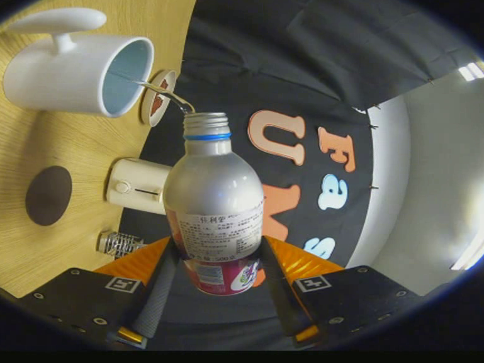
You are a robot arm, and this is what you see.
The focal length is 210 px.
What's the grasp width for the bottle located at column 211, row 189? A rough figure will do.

I'd say 2 inches.

